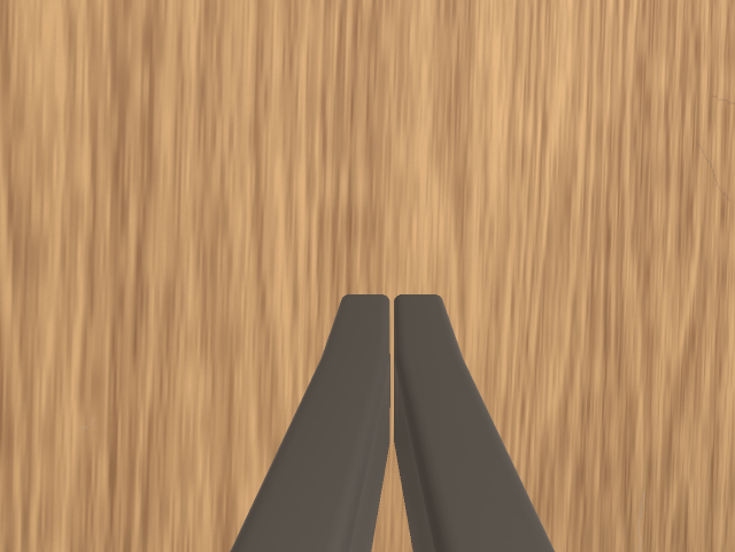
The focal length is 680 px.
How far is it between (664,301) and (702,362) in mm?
29

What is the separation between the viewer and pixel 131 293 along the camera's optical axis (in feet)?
0.608

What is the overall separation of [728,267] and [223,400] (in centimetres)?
19.0

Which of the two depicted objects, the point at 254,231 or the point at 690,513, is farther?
the point at 690,513

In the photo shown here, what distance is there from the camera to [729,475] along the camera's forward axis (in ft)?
0.838

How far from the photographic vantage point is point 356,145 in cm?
20.5

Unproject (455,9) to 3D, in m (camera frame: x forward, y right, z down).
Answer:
(0.215, 0.028, -0.084)

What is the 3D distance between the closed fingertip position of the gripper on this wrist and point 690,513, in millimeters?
188

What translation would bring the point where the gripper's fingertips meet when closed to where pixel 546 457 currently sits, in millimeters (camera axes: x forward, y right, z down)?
(107, 56, 49)

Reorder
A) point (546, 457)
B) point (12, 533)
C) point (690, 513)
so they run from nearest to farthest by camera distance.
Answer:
point (12, 533)
point (546, 457)
point (690, 513)

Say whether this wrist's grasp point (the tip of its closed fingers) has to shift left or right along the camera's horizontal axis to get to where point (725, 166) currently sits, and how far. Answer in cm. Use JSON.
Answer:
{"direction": "right", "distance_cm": 12.8}

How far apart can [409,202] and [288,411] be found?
0.073 metres

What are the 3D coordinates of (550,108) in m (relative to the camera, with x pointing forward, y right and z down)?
(0.227, 0.061, -0.056)

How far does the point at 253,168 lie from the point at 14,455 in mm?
100

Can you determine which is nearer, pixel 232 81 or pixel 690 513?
pixel 232 81

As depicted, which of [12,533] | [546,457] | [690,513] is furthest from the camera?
[690,513]

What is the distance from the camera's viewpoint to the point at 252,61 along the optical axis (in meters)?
0.194

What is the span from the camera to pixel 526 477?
0.227 meters

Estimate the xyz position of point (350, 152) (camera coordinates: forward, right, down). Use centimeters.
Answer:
(20.5, -0.5, -3.7)

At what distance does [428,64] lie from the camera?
0.696 feet

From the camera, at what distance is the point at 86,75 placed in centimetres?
18.0

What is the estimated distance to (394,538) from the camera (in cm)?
21.2

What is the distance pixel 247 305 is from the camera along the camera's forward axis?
0.642ft

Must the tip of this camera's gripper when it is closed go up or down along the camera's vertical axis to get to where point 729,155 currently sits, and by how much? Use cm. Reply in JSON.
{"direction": "up", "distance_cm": 5.6}

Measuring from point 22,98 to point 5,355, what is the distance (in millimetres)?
67

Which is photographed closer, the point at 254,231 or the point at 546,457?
the point at 254,231

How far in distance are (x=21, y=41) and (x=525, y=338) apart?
171mm
